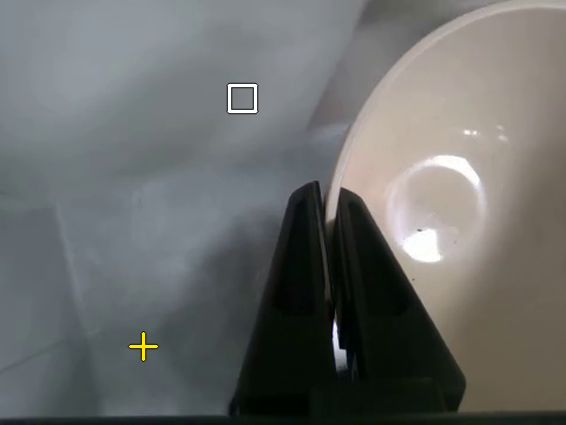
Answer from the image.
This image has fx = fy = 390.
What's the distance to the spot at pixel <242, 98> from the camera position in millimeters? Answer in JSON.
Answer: {"estimate_mm": 408}
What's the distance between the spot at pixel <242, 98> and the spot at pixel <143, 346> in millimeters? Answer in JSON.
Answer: {"estimate_mm": 503}
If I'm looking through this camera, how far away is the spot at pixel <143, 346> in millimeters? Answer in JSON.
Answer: {"estimate_mm": 689}
